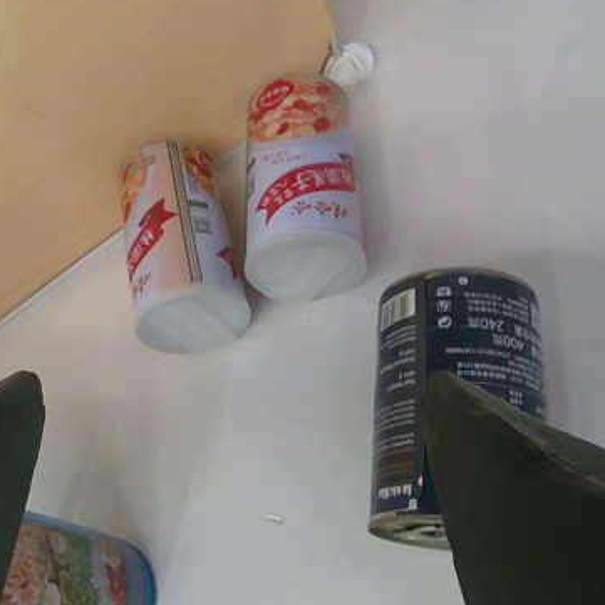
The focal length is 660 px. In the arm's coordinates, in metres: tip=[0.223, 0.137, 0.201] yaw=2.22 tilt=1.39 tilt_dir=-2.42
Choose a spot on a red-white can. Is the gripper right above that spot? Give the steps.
Red-white can: pixel (305, 228)
Spot straight below the gripper: (367, 502)
Gap right in the image ≈ -0.018 m
Gap up in the image ≈ 0.139 m
Image right, in the arm's axes = (cos(yaw), sin(yaw)) = (cos(2.22), sin(2.22)) = (-0.605, 0.797)
Image up, in the arm's axes = (-sin(yaw), cos(yaw)) = (-0.797, -0.605)
Move = gap right × image right + gap up × image up = -0.018 × (-0.605, 0.797) + 0.139 × (-0.797, -0.605) = (-0.100, -0.098) m
New position = tip + move = (0.223, 0.137) + (-0.100, -0.098) = (0.123, 0.039) m
Length of the move = √((-0.100)² + (-0.098)²) = 0.140 m
Lined up (within 0.02 m)? 0.140 ≥ 0.02, so no
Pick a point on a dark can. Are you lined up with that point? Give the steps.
Dark can: pixel (470, 324)
Spot straight below the gripper: (367, 502)
Gap right in the image ≈ 0.052 m
Gap up in the image ≈ 0.065 m
Image right, in the arm's axes = (cos(yaw), sin(yaw)) = (cos(2.22), sin(2.22)) = (-0.605, 0.797)
Image up, in the arm's axes = (-sin(yaw), cos(yaw)) = (-0.797, -0.605)
Move = gap right × image right + gap up × image up = 0.052 × (-0.605, 0.797) + 0.065 × (-0.797, -0.605) = (-0.083, 0.002) m
New position = tip + move = (0.223, 0.137) + (-0.083, 0.002) = (0.140, 0.139) m
Length of the move = √((-0.083)² + 0.002²) = 0.083 m
Lined up (within 0.02 m)? 0.083 ≥ 0.02, so no
